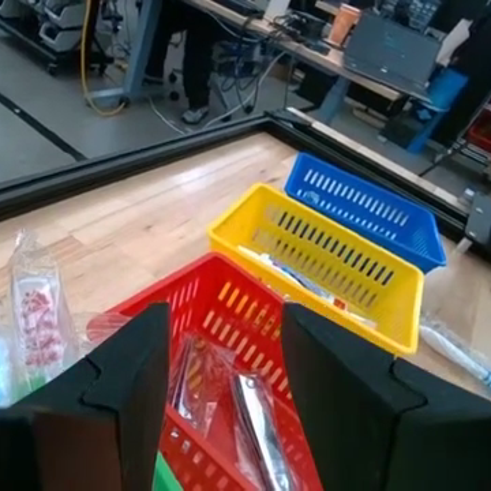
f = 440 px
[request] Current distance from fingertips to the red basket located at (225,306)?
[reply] 7.0 inches
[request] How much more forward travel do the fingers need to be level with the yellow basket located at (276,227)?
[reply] 10.9 inches
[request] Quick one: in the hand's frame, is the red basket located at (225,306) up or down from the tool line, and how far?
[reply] 3.0 inches down
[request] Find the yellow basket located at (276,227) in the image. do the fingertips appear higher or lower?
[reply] lower
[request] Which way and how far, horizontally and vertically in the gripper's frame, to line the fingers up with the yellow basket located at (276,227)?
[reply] 2.6 inches to the right, 2.3 inches down
